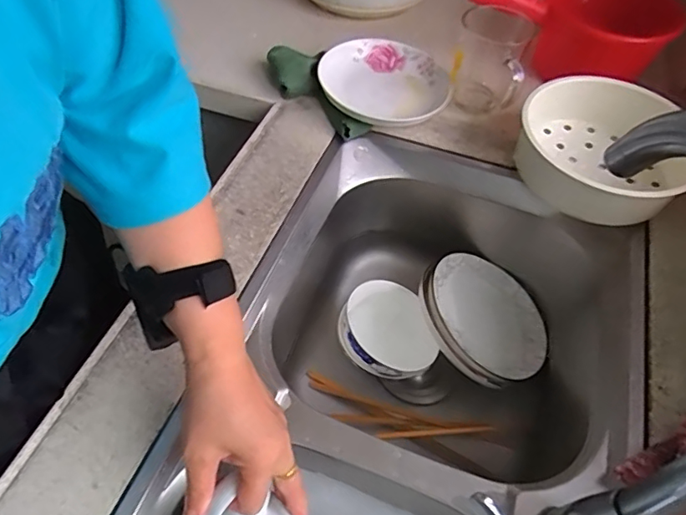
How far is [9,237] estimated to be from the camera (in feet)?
0.754

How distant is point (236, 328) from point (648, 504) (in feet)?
0.912

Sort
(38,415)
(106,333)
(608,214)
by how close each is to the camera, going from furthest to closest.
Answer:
(608,214) → (106,333) → (38,415)

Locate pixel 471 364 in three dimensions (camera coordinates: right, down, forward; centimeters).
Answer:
(14.7, 12.3, 58.8)

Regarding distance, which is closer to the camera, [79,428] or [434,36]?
[79,428]

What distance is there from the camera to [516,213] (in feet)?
2.090

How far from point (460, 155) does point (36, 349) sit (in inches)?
19.83

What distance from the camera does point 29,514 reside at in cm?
36.9

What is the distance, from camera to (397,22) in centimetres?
99.8

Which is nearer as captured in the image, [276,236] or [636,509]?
[636,509]

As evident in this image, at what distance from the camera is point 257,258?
20.72 inches

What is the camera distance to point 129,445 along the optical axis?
40.4cm

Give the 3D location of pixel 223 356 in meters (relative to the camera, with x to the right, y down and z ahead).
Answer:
(-0.083, 0.069, 0.349)

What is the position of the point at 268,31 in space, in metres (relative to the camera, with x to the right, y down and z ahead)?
(-0.156, -0.473, 1.052)

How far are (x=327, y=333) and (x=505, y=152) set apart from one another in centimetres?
31.9

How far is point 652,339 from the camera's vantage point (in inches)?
19.49

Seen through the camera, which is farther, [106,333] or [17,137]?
[106,333]

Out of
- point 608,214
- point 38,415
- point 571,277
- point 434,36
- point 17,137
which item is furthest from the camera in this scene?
point 434,36

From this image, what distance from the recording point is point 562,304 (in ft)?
2.174

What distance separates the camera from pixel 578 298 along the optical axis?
63.5 cm

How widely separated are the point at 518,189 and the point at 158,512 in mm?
510

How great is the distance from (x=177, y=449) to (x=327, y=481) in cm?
14.6

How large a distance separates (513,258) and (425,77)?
0.907 feet
